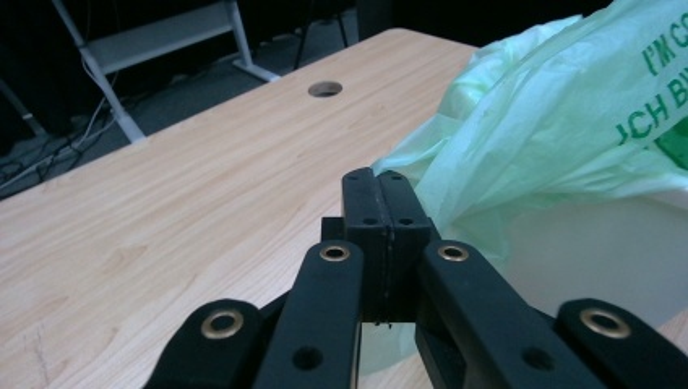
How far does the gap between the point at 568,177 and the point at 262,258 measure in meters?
0.23

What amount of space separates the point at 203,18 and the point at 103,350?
201.7 centimetres

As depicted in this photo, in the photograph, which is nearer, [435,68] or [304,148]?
[304,148]

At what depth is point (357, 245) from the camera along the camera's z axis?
0.09 metres

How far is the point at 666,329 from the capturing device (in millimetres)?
226

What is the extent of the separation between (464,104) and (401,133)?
0.26 m

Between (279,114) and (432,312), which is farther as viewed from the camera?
(279,114)

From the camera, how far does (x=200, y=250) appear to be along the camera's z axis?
301 mm

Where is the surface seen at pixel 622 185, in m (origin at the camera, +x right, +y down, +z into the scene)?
(0.094, -0.003, 0.118)

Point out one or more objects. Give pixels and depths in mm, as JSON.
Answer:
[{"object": "green bag", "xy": [568, 122], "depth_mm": 118}]

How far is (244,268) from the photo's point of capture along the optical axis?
0.28 m

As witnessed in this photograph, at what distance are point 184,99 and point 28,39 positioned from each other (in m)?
0.65

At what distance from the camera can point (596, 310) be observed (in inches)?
2.37

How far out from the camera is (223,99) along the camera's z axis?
1.87 m

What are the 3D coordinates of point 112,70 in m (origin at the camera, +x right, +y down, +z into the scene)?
(-1.089, -0.586, 1.643)

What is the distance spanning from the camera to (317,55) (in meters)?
2.13

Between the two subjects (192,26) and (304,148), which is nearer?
(304,148)

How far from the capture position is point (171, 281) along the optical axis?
28.0 centimetres
